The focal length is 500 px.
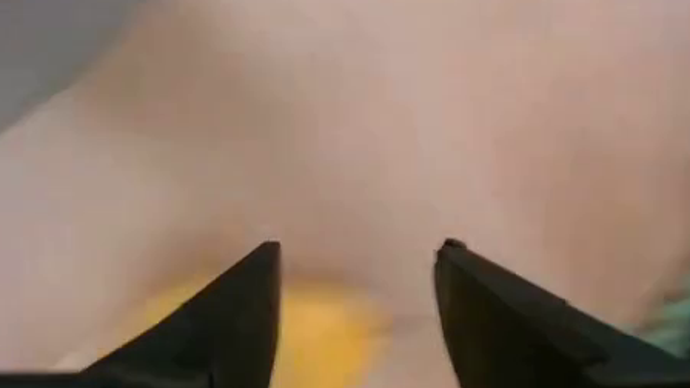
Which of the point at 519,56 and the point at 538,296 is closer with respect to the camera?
the point at 538,296

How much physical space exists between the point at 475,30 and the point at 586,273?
125 mm

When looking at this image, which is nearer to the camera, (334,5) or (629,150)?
(334,5)

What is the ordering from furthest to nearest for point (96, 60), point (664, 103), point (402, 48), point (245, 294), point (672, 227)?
point (672, 227)
point (664, 103)
point (402, 48)
point (96, 60)
point (245, 294)

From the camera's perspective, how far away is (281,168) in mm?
165

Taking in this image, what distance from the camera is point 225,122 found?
154 millimetres

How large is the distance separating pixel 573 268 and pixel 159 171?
17.8 cm

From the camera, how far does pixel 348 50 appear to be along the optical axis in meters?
0.157

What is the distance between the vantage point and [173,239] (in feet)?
0.537

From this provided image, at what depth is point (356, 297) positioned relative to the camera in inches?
7.55

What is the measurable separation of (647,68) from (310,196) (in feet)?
0.465

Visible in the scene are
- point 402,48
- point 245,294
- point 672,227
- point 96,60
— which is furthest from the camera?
point 672,227

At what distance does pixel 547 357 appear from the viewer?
6.7cm

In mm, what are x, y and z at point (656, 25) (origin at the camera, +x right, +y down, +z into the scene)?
(118, -64, 192)

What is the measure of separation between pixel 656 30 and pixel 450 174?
9.8 centimetres

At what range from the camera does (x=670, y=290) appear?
248 mm

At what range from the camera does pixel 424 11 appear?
0.160m

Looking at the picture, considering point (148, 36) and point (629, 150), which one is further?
point (629, 150)

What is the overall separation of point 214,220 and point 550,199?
0.133 metres

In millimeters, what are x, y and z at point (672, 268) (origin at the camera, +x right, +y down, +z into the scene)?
(155, 35, 243)

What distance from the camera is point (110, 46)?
0.449ft

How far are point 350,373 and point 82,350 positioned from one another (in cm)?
10.3

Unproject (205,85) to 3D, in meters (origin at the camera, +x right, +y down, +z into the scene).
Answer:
(-0.043, -0.033, 0.149)
